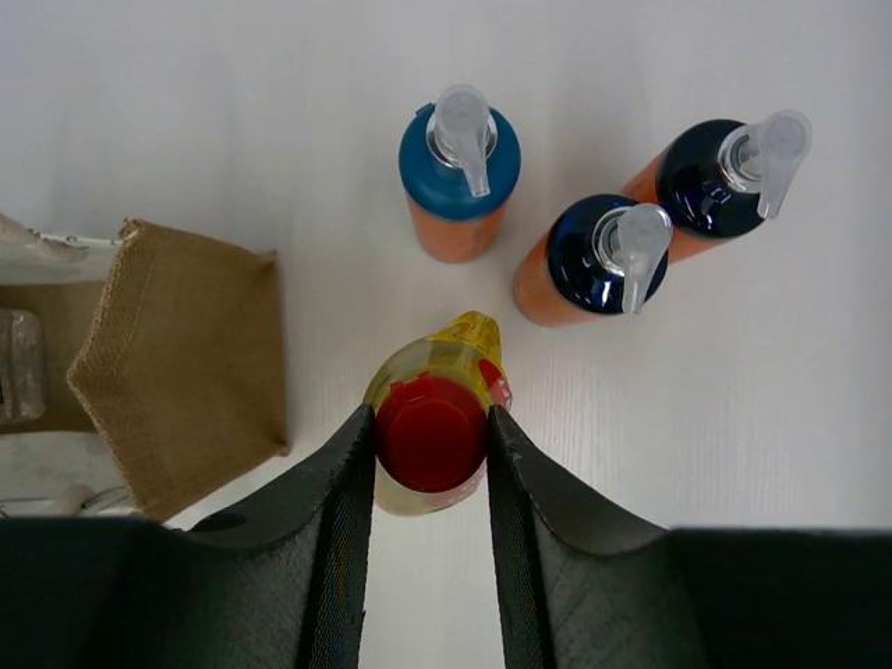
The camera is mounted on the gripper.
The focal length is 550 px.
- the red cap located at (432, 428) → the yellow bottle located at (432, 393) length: 0.8 centimeters
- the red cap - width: 2.6 centimeters
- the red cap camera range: 12.6 centimeters
